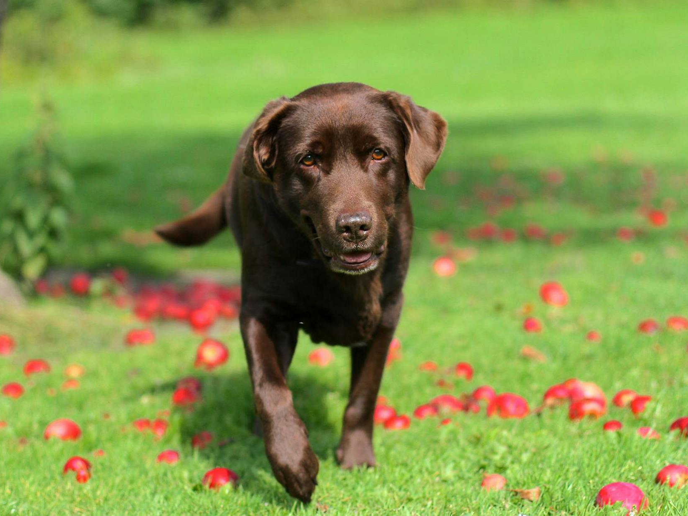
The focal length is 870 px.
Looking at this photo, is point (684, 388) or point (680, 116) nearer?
point (684, 388)

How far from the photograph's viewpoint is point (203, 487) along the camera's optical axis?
11.9ft

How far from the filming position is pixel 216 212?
5216mm

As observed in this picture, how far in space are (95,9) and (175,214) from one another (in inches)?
1548

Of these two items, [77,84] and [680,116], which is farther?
[77,84]

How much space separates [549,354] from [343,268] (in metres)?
2.32

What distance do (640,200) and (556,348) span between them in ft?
19.1

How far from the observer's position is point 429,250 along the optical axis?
8803mm

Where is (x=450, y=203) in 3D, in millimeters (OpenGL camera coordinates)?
(1327, 679, -10825)

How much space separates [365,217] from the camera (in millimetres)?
3480

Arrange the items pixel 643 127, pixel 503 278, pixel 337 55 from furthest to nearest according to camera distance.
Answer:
pixel 337 55 > pixel 643 127 > pixel 503 278

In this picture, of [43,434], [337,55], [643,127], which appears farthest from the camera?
[337,55]

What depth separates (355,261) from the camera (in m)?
3.55

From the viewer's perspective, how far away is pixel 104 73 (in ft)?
97.4

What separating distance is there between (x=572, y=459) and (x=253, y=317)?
4.93 ft

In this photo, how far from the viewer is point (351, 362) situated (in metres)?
4.23

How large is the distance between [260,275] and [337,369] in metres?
1.73

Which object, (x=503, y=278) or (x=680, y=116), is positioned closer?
(x=503, y=278)

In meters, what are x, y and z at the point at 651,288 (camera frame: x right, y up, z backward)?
(2.32, -0.23, -6.60)

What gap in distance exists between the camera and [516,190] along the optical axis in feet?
37.9

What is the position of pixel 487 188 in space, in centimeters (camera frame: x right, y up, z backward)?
(193, 94, -1174)

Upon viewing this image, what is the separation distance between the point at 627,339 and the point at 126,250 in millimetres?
5232

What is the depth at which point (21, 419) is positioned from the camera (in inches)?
178
